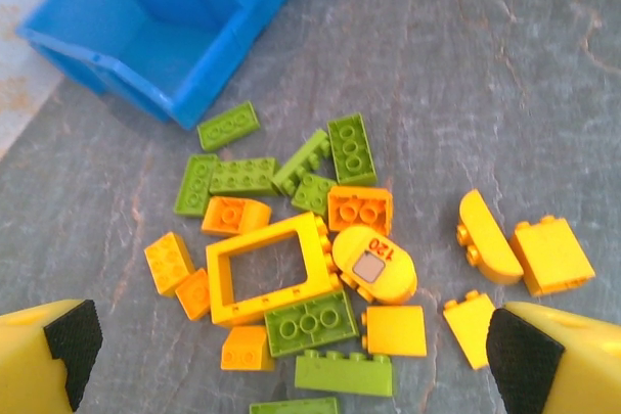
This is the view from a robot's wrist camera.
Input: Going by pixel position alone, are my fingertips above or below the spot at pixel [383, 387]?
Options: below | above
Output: above
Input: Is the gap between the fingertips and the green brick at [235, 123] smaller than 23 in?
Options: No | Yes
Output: Yes
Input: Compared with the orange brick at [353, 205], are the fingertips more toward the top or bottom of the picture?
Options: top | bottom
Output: bottom
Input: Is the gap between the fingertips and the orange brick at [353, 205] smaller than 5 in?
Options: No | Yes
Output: No
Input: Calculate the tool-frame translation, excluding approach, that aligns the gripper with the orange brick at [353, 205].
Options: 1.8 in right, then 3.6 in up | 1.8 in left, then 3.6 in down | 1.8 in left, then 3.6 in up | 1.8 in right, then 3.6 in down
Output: 1.8 in right, then 3.6 in down
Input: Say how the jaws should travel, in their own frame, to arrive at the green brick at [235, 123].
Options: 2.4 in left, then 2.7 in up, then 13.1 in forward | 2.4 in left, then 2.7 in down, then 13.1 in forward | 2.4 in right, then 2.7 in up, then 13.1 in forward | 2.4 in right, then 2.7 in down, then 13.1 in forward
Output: 2.4 in left, then 2.7 in down, then 13.1 in forward
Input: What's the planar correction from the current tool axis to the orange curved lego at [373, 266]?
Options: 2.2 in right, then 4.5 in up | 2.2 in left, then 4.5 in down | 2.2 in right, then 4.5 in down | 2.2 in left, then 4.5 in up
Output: 2.2 in right, then 4.5 in down
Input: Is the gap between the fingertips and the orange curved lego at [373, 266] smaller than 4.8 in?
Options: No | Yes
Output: No
